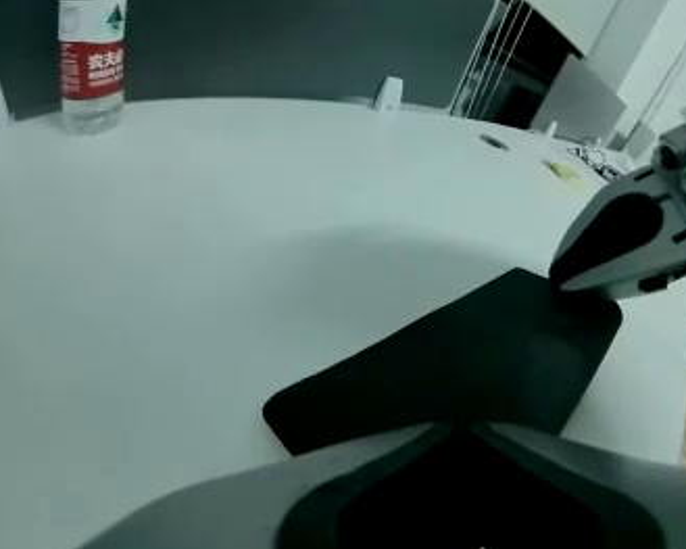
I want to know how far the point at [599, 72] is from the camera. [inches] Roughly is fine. 38 in.
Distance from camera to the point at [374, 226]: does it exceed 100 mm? Yes.
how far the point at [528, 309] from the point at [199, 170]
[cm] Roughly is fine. 28 cm.
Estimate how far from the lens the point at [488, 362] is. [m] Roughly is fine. 0.15 m.
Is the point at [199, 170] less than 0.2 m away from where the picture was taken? No.
